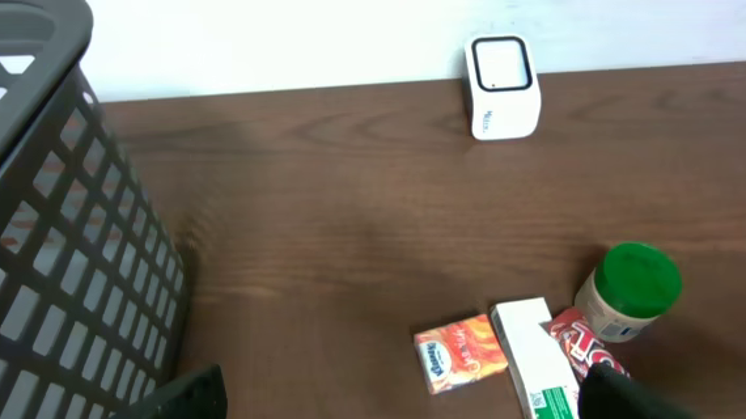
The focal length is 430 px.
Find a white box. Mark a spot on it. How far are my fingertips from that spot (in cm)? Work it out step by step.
Where the fingertips would meet: at (398, 386), depth ≈ 9.5 cm
White box: at (539, 367), depth ≈ 38.1 cm
Forward = object depth - fingertip depth = 38.1 - 9.5 = 28.6 cm
Right of the fingertips ≈ 12.4 cm
Down from the fingertips ≈ 8.4 cm
Distance = sqrt(forward^2 + right^2 + down^2) = sqrt(28.6^2 + 12.4^2 + 8.4^2) = 32.3 cm
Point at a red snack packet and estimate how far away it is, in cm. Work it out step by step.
Position in the image: (584, 347)
Edges: (570, 363), (600, 340)
Size in pixels = sqrt((600 - 570)^2 + (363 - 340)^2) = 38 px
True size ≈ 3.6 cm
Distance = focal length * true size / size in pixels = 430 * 3.6 / 38 = 40.7 cm
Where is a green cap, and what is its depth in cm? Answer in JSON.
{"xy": [636, 274], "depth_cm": 36.7}
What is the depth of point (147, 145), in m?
0.578
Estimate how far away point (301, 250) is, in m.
0.481
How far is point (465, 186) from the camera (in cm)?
53.1
